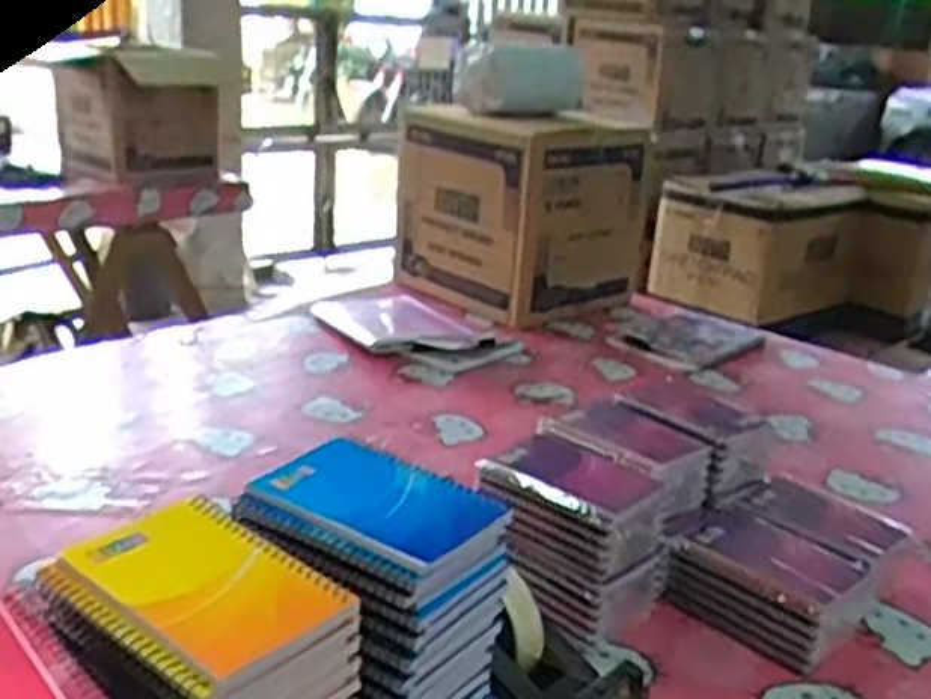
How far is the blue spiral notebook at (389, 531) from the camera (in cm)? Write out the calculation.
Edges: (235, 504), (509, 522)
True size ~ 15.5 cm
Size in the image = sqrt((509 - 235)**2 + (522 - 504)**2) = 275 px
Focal length ~ 990 px
Depth = focal length * true size / size in the image = 990 * 15.5 / 275 = 55.8 cm
